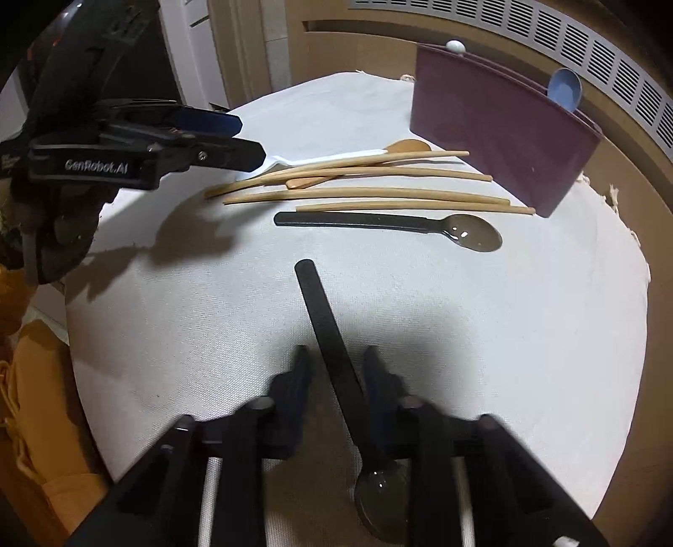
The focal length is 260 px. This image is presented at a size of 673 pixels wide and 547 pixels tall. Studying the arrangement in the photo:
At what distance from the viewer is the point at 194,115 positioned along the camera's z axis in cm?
13.8

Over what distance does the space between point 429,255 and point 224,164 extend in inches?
5.34

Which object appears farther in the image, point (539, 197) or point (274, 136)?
point (274, 136)

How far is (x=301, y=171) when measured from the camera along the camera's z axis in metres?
0.190

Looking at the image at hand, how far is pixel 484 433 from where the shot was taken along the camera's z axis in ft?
0.207

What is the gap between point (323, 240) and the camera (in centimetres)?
16.4

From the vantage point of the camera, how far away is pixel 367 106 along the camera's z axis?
27.2 cm

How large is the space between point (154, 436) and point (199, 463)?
0.266ft

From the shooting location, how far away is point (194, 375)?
4.81 inches

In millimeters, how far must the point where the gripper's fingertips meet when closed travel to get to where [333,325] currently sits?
17

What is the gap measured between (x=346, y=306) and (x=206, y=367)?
8.5 centimetres

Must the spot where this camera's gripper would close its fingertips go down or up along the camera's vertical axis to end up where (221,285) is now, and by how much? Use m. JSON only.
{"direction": "up", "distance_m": 0.037}

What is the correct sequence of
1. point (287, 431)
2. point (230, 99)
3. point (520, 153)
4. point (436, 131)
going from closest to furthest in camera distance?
point (287, 431)
point (520, 153)
point (436, 131)
point (230, 99)

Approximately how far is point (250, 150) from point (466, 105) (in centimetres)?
19.0

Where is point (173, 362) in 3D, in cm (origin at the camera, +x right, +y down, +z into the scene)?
(-9.5, 4.5, 12.5)

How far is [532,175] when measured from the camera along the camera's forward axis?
16.2 cm

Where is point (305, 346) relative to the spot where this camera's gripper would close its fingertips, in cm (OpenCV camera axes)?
(-1.7, -0.6, 0.0)

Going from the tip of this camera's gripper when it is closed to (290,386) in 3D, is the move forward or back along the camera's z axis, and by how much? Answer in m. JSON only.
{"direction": "back", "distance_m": 0.039}

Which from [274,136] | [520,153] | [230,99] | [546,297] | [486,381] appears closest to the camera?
[486,381]

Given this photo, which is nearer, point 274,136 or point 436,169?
point 436,169

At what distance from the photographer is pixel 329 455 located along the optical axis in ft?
0.337

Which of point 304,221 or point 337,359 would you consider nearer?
point 337,359

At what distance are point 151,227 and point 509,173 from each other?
32.3 cm

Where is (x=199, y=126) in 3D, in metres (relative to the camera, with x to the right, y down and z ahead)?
(-0.100, -0.117, 0.144)

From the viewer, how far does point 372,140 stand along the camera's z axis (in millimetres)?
226

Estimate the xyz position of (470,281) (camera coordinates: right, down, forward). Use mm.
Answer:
(84, -2, 146)

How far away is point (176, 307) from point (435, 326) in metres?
0.156
